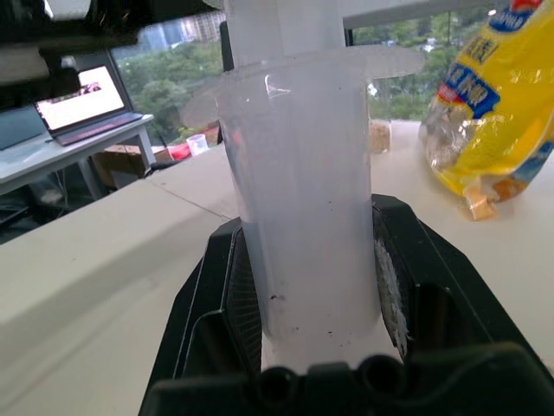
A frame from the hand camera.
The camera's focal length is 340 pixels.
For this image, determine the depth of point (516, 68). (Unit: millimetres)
297
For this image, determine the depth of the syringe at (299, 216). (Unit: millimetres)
75
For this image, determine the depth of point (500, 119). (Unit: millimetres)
306
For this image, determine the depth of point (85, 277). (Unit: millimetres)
374
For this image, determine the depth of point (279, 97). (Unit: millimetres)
70
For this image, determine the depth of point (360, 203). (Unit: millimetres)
78
